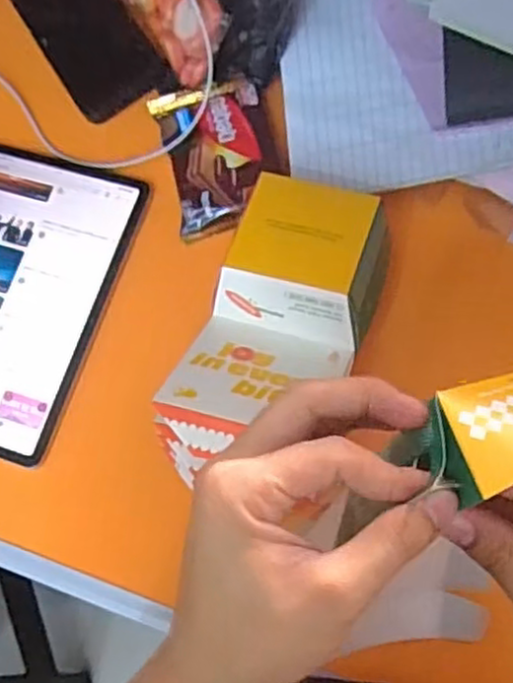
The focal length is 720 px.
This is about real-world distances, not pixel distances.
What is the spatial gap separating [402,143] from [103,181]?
0.242m

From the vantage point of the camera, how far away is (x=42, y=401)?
0.569 metres

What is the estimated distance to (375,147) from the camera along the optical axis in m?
0.581

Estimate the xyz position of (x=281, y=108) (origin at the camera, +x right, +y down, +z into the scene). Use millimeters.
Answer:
(21, -181, 613)

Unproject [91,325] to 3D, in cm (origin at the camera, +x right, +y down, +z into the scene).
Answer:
(-13.2, -1.0, 59.1)

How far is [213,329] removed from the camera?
52.4 cm

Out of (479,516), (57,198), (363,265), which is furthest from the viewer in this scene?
(57,198)

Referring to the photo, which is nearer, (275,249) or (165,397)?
(165,397)

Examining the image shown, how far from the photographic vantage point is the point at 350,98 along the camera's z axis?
0.594 metres

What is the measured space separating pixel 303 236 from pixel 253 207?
4.4 centimetres

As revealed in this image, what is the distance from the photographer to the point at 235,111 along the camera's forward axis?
2.011 ft

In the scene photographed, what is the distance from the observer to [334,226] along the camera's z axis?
0.514 m

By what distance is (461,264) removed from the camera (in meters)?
0.560

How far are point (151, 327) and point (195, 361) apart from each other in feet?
0.494

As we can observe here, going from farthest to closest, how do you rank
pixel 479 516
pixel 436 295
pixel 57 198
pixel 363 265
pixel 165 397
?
pixel 57 198, pixel 436 295, pixel 363 265, pixel 165 397, pixel 479 516

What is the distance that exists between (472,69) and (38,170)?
35.2 cm

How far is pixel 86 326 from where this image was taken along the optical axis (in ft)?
1.926

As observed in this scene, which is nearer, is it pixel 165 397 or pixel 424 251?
pixel 165 397

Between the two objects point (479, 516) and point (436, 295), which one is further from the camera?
point (436, 295)

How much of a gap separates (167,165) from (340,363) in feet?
0.778

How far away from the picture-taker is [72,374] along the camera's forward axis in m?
0.580

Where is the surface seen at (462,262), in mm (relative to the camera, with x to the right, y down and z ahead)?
(158, -58, 561)

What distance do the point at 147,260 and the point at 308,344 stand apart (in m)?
0.180
